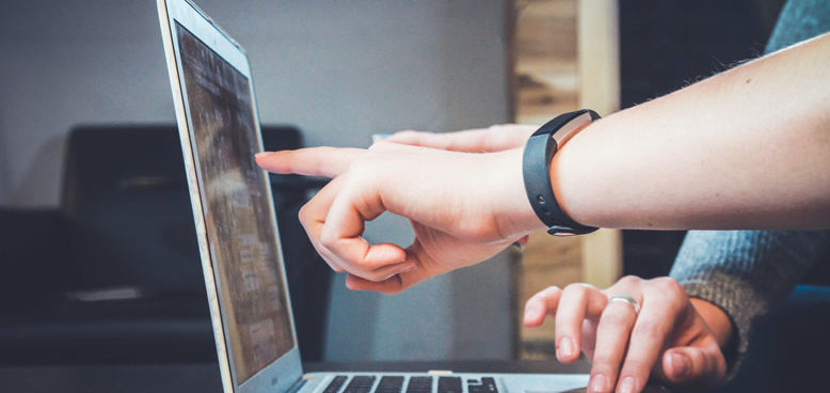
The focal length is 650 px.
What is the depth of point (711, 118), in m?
0.297
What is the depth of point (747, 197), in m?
0.297
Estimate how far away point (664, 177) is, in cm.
31.5
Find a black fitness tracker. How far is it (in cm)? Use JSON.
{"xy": [542, 171], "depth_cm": 34.0}
